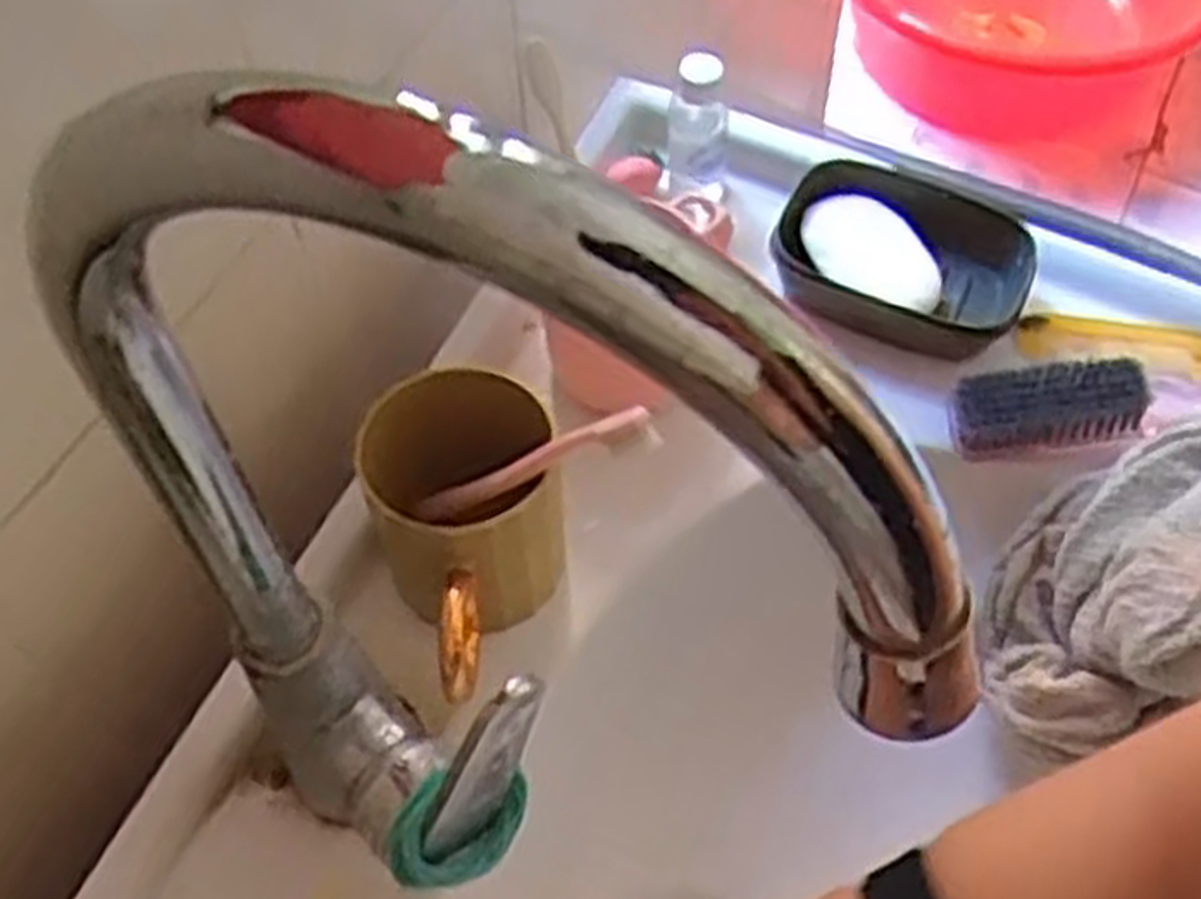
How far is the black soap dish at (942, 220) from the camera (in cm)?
68.8
